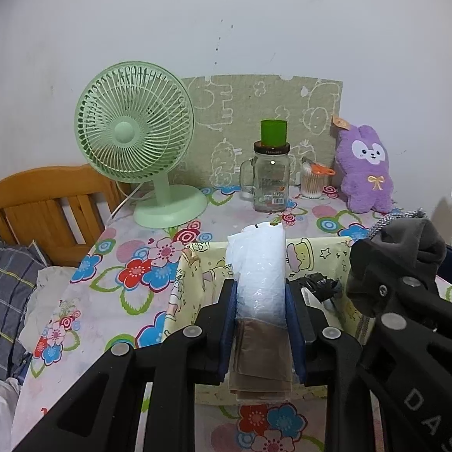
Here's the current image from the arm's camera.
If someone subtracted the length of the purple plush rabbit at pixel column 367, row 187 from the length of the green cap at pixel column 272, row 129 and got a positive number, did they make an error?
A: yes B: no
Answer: A: yes
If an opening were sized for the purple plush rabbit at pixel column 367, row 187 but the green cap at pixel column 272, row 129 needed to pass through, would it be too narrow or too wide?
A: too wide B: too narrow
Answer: A: too wide
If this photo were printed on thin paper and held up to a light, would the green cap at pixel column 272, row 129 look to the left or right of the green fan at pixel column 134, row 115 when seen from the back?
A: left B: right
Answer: A: left
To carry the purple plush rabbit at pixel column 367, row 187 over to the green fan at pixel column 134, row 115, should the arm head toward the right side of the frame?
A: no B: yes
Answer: A: no
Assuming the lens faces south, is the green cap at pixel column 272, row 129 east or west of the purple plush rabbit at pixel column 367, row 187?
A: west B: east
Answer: B: east
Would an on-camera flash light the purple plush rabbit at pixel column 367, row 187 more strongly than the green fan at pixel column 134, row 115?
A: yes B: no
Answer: B: no
